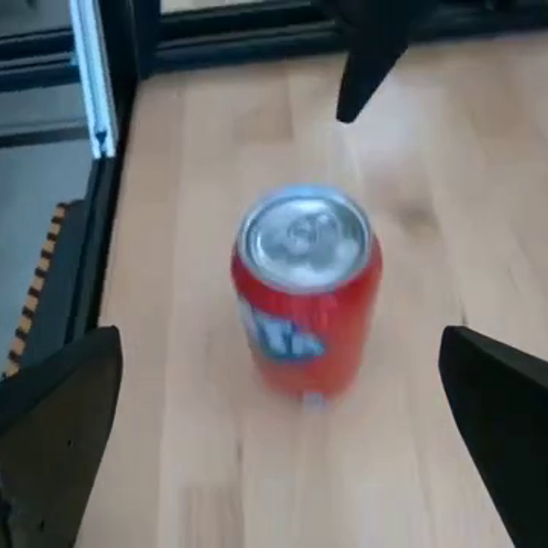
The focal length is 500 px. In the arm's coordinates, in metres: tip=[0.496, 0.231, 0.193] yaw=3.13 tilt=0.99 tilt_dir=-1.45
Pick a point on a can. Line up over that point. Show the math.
Can: at (306, 258)
Where the gripper would land: (323, 513)
Offset right in the picture ≈ 0.004 m
Offset up in the picture ≈ 0.074 m
Picture right, in the arm's axes = (cos(yaw), sin(yaw)) = (cos(3.13), sin(3.13)) = (-1.000, 0.012)
Picture up, in the arm's axes = (-sin(yaw), cos(yaw)) = (-0.012, -1.000)
Move = offset right × picture right + offset up × picture up = 0.004 × (-1.000, 0.012) + 0.074 × (-0.012, -1.000) = (-0.005, -0.074) m
Target = tip + move = (0.496, 0.231) + (-0.005, -0.074) = (0.491, 0.157) m
Distance to move = √((-0.005)² + (-0.074)²) = 0.074 m
Lined up before moving (within 0.02 m)? 0.074 ≥ 0.02, so no
